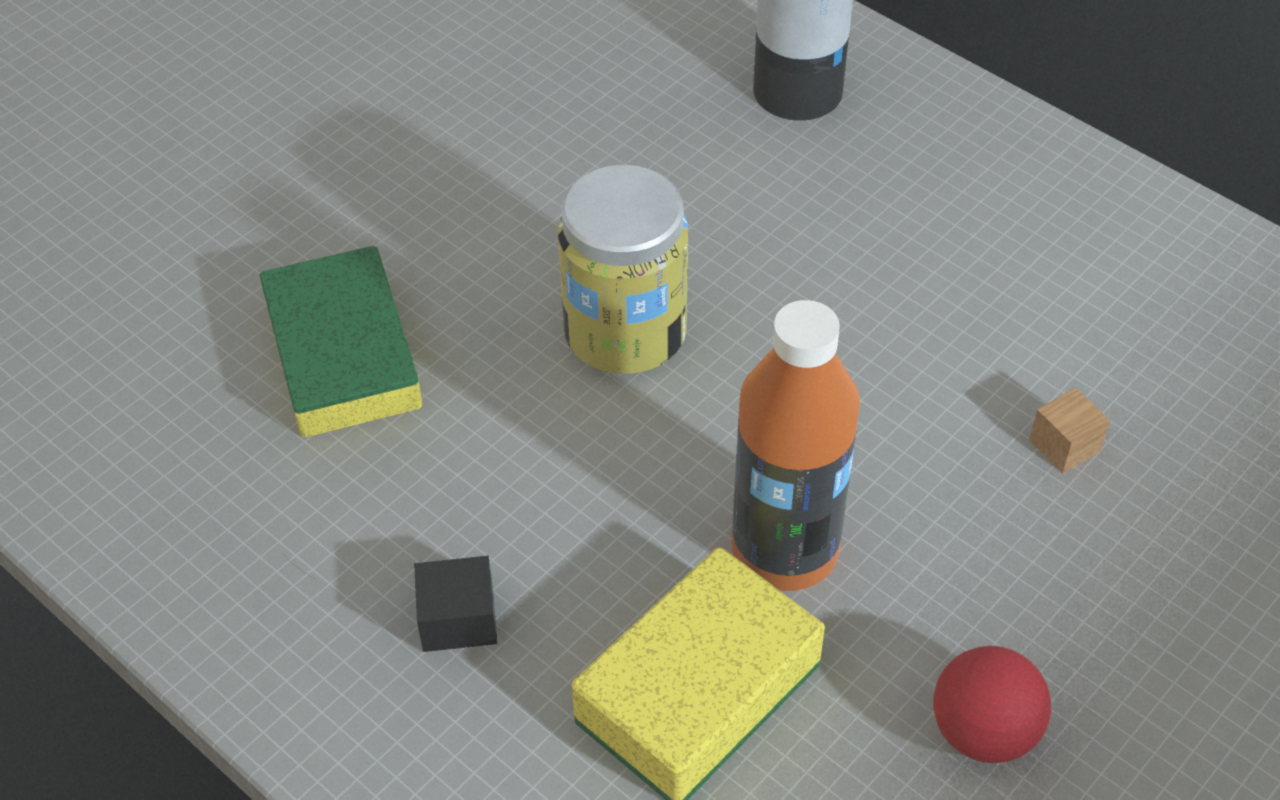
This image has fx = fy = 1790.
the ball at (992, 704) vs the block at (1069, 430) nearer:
The ball.
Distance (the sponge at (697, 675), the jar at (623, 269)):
9.1in.
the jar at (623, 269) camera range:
38.3in.
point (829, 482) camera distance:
34.7in.
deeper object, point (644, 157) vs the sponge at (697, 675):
Point (644, 157).
